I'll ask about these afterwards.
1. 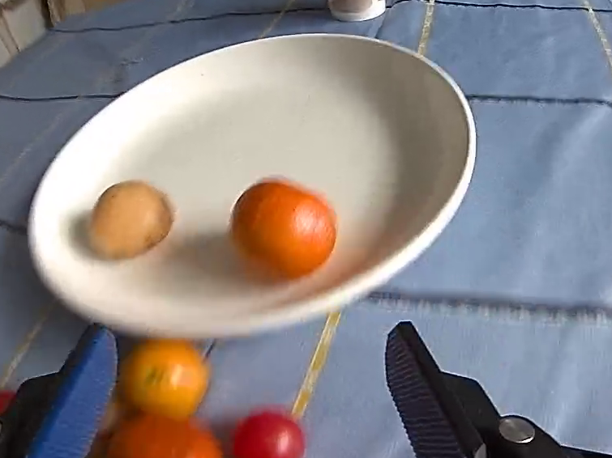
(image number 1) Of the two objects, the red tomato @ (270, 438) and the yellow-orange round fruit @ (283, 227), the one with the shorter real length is the red tomato.
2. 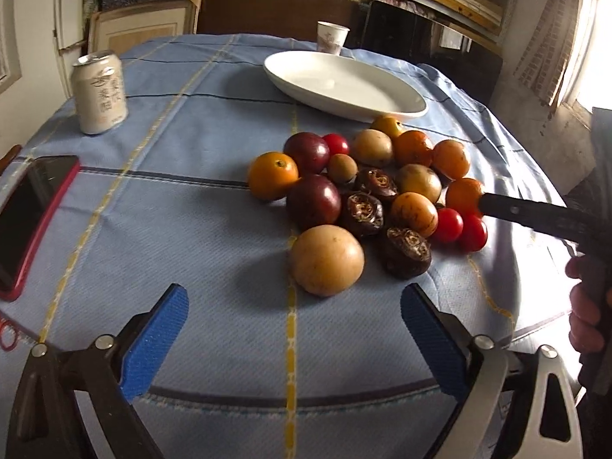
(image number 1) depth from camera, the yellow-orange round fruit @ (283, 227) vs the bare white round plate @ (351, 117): closer
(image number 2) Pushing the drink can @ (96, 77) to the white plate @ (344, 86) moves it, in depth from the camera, farther
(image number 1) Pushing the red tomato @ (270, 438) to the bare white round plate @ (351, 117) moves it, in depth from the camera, farther
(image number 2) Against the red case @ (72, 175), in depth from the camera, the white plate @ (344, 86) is farther.
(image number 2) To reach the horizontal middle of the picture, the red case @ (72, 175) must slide right.
